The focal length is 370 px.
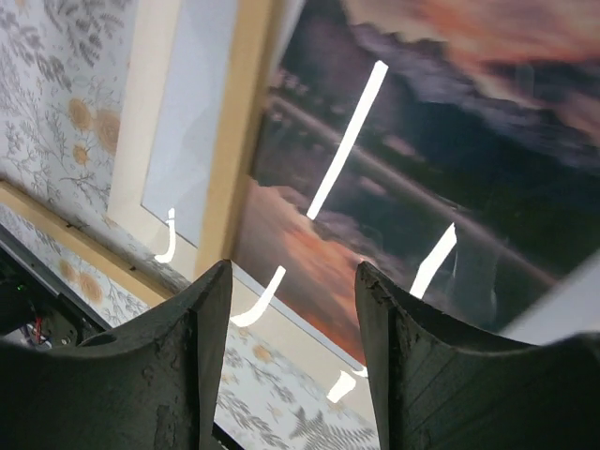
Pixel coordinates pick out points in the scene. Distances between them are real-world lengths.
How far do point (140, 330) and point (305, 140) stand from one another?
172 millimetres

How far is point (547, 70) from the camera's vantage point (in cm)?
16.4

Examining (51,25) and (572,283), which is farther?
(51,25)

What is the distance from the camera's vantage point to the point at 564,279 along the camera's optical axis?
191 millimetres

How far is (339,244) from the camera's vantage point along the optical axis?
0.24 metres

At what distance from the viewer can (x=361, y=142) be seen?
215 mm

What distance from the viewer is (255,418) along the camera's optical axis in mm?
362

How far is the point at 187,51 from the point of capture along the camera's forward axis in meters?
0.25

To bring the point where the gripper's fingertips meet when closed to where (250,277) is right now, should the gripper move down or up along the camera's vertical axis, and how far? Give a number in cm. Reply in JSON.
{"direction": "down", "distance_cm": 2.3}

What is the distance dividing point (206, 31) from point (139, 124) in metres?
0.10

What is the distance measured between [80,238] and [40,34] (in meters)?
0.19

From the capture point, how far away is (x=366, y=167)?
0.22 meters

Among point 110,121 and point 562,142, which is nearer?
point 562,142

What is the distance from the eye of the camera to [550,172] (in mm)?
177

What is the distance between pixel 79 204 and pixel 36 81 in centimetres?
12.0

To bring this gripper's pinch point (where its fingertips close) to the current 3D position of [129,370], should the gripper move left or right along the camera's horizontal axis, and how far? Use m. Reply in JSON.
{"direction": "left", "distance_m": 0.024}

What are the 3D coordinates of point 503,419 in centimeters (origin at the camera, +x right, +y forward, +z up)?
(2.9, 5.1, -2.7)

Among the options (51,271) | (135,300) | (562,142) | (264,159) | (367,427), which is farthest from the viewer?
(51,271)

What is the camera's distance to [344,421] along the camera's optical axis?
12.02 inches

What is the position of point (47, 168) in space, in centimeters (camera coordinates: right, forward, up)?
(-26.2, 37.9, 6.1)

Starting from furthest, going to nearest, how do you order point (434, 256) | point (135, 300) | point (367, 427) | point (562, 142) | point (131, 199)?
point (135, 300), point (131, 199), point (367, 427), point (434, 256), point (562, 142)

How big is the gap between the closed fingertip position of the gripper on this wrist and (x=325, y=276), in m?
0.11

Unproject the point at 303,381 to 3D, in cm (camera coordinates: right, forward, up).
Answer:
(0.4, 31.0, -13.1)

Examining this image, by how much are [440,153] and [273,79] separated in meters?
0.11

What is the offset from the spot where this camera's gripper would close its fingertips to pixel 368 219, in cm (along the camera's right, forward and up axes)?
(4.6, 8.0, 2.2)

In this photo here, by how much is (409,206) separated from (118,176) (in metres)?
0.26

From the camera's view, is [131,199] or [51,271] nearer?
[131,199]
